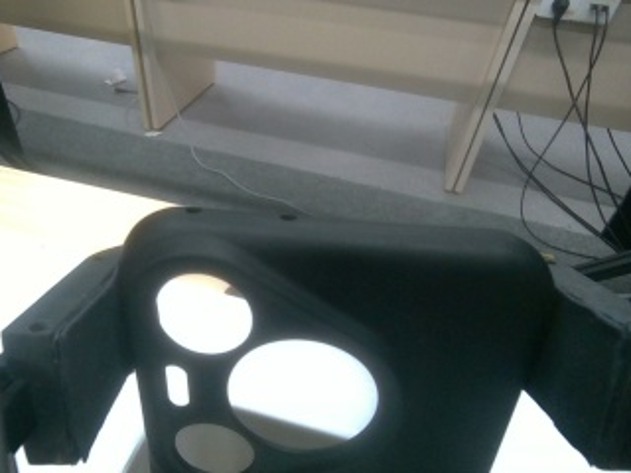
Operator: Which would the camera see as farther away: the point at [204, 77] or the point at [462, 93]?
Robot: The point at [204, 77].
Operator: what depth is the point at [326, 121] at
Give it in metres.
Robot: Around 1.90m.
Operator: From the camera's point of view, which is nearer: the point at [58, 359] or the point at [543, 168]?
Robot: The point at [58, 359].
